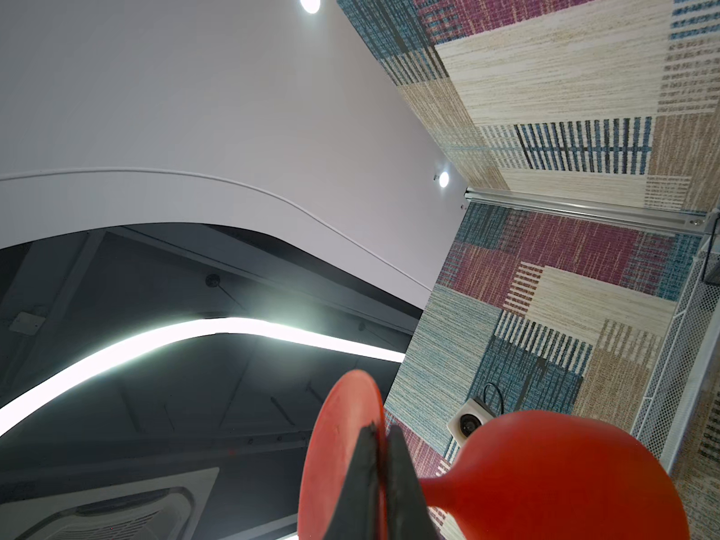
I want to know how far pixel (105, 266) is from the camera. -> Roughly 77.2 inches from the viewpoint.
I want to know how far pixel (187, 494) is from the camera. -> Roughly 75.0 inches from the viewpoint.
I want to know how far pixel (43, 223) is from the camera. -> Roughly 46.5 inches from the viewpoint.
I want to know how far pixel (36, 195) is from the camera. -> Roughly 45.2 inches from the viewpoint.
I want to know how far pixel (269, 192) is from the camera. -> Roughly 66.1 inches from the viewpoint.
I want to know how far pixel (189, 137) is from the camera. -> Roughly 54.3 inches from the viewpoint.
